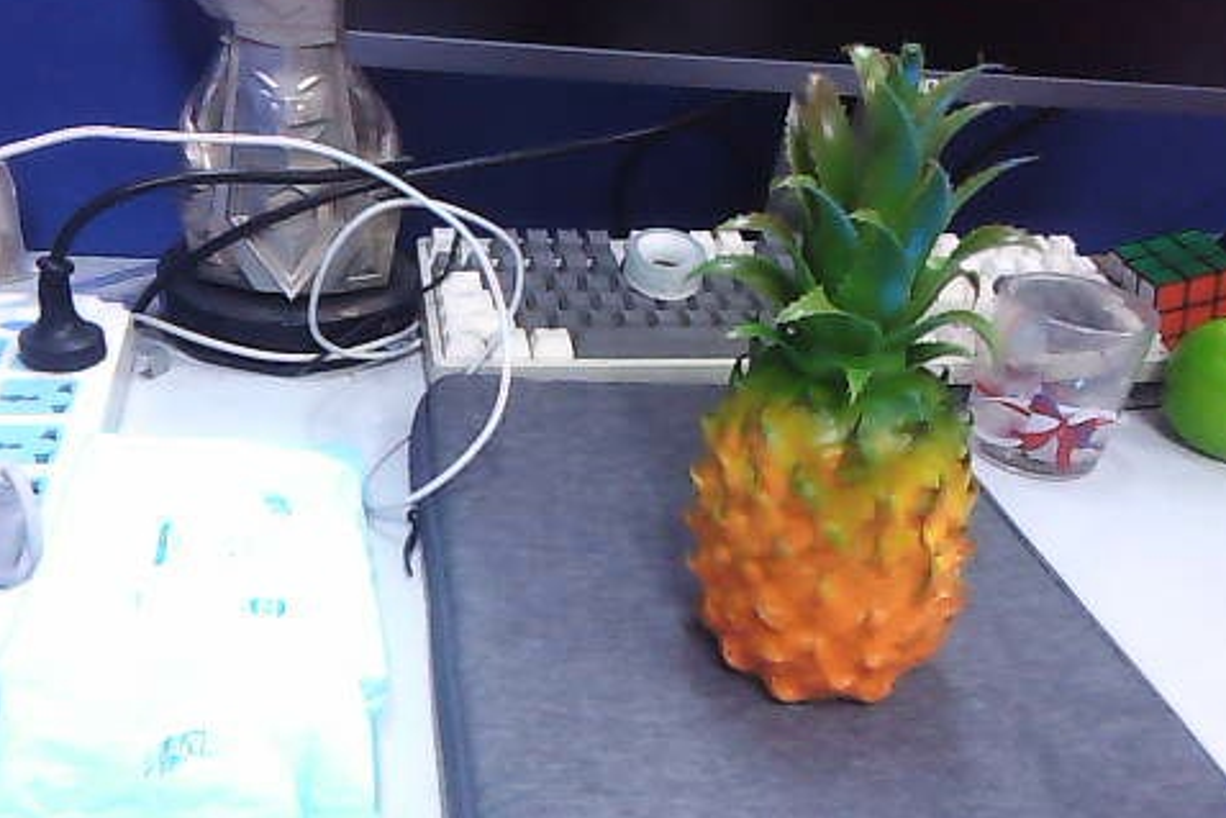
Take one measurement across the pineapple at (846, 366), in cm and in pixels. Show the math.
Actual size ≈ 21.7 cm
Edge pixels: (800, 698), (890, 55)
Apparent size = √((890 - 800)² + (698 - 55)²) = 649 px
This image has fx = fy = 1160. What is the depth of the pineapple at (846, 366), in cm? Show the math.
Depth = focal length · actual size / apparent size = 1160 · 21.7 / 649 = 38.8 cm
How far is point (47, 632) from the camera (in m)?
0.365
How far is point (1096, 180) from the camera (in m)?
0.805
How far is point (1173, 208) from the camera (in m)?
0.830
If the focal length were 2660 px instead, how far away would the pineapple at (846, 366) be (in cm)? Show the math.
Depth = focal length · actual size / apparent size = 2660 · 21.7 / 649 = 88.9 cm
